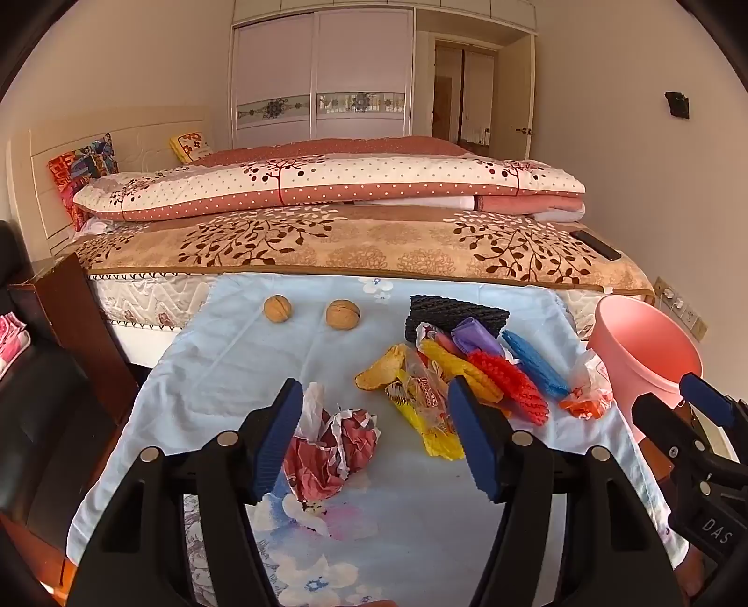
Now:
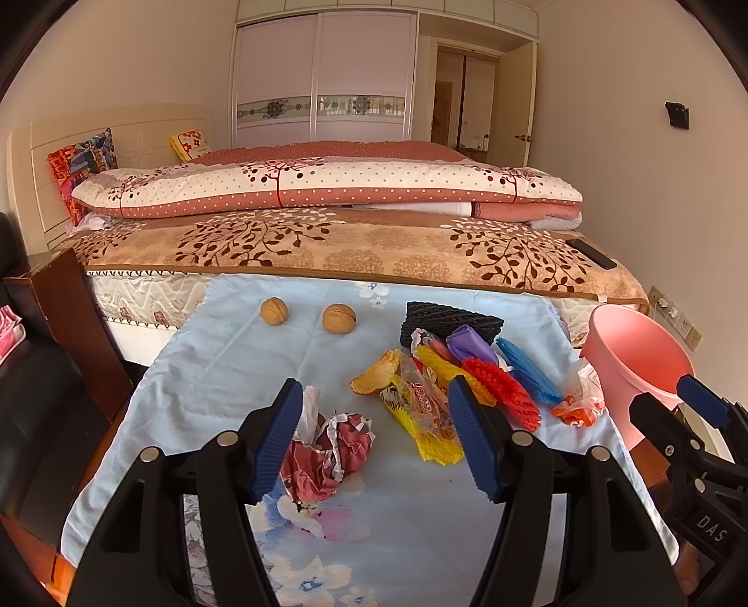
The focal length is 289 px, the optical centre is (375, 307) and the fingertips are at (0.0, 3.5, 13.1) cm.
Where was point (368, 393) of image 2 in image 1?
[373, 388]
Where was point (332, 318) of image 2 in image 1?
[335, 314]
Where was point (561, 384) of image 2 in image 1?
[569, 377]
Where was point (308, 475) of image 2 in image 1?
[313, 473]
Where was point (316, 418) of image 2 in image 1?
[320, 415]
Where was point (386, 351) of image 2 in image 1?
[391, 346]
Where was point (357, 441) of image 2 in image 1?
[362, 437]
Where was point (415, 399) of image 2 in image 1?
[421, 393]
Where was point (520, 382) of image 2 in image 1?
[527, 374]
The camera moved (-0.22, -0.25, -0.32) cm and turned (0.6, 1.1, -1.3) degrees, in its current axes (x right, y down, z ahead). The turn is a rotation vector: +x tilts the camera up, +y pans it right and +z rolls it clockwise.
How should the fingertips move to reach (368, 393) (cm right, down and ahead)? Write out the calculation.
In image 1: (373, 388)
Lens distortion: small
Without the rotation = (373, 388) rotated by (-0.6, -1.1, 1.3) degrees = (366, 391)
Shift in x = 366 - 368 = -2 px, too small to triangulate
Estimated depth ~ 24.6 cm
Right of the camera ~ -0.6 cm
Down from the camera ~ 7.5 cm
From the fingertips = (right, down, depth) - fingertips = (-0.6, 7.5, 24.6) - (0.0, 3.5, 13.1) = (-0.6, 4.0, 11.5) cm
Would closing now pinch that exact spot? no
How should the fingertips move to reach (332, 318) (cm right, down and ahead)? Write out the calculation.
In image 1: (335, 314)
Lens distortion: small
Without the rotation = (335, 314) rotated by (-0.6, -1.1, 1.3) degrees = (329, 316)
Shift in x = 329 - 332 = -3 px, too small to triangulate
Estimated depth ~ 32.1 cm
Right of the camera = (x - centre x) * depth / focal length = (332 - 375) * 32.1 / 289 = -4.8 cm
Down from the camera = (y - centre y) * depth / focal length = (318 - 307) * 32.1 / 289 = 1.2 cm
From the fingertips = (right, down, depth) - fingertips = (-4.8, 1.2, 32.1) - (0.0, 3.5, 13.1) = (-4.8, -2.3, 19.0) cm
Would closing now pinch that exact spot? no
